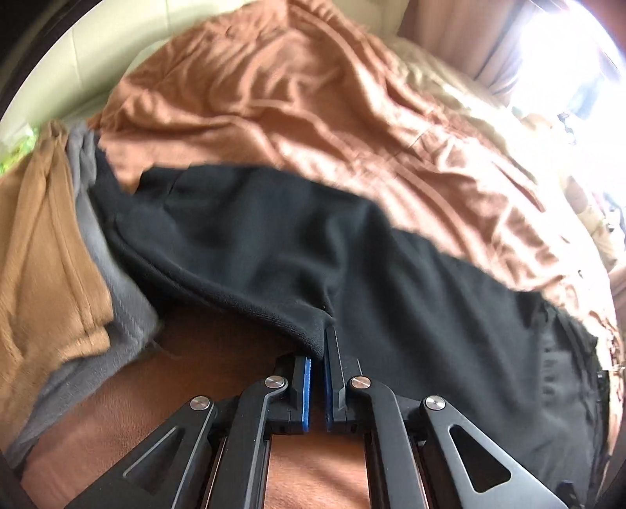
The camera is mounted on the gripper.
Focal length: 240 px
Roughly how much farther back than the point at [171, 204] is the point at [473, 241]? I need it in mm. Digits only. 100
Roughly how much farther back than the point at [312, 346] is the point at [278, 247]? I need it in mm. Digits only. 61
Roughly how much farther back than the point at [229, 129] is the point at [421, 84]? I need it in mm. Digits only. 219
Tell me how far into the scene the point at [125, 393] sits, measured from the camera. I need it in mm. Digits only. 96
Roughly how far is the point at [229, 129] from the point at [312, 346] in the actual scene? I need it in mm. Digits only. 260
